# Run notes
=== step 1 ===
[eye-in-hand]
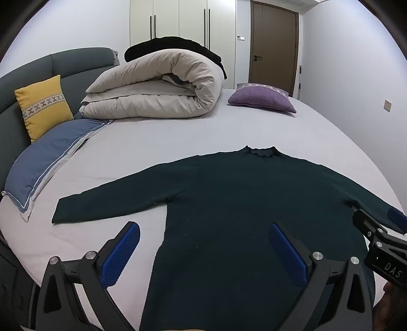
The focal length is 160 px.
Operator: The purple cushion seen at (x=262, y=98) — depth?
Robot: ~80.9 centimeters
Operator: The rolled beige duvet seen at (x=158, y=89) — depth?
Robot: ~69.8 centimeters
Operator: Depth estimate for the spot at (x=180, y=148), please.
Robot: ~49.8 centimeters
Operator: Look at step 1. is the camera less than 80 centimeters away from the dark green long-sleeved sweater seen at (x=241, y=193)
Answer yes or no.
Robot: Yes
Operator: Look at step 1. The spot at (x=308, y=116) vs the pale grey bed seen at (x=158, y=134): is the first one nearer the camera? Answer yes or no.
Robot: No
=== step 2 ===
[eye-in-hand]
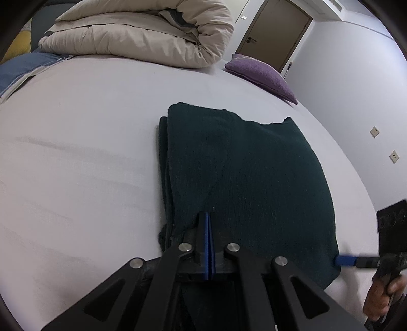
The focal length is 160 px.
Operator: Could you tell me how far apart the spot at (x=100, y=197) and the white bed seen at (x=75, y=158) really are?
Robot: ~5.8 centimeters
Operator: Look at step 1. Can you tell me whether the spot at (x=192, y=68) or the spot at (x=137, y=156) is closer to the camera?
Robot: The spot at (x=137, y=156)
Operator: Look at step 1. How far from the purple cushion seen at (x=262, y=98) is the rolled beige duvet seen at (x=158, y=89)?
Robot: ~59.7 centimeters
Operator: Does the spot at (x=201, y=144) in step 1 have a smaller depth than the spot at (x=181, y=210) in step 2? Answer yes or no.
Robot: No
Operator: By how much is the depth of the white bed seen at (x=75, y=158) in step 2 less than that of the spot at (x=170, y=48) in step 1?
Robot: 52.1 centimeters
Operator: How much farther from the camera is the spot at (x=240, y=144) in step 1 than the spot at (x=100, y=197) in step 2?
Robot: 40.9 centimeters
